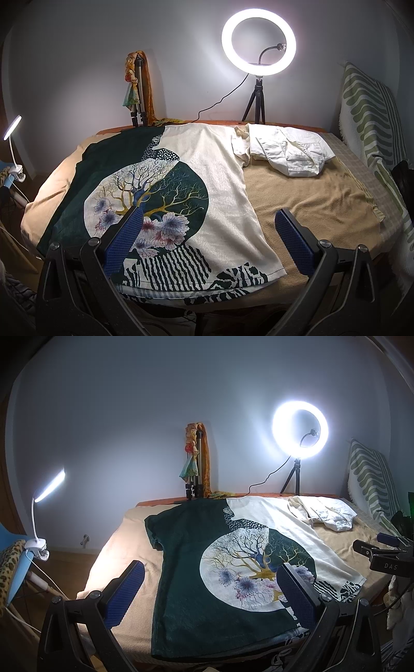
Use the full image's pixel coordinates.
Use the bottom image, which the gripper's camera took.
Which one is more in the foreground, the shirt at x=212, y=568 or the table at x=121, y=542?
shirt

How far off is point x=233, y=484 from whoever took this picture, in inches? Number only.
28.8

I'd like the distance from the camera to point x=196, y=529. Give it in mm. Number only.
473

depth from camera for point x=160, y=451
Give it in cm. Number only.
62.4

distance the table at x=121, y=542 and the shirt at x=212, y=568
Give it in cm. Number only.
28.6

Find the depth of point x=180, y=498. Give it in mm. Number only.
725

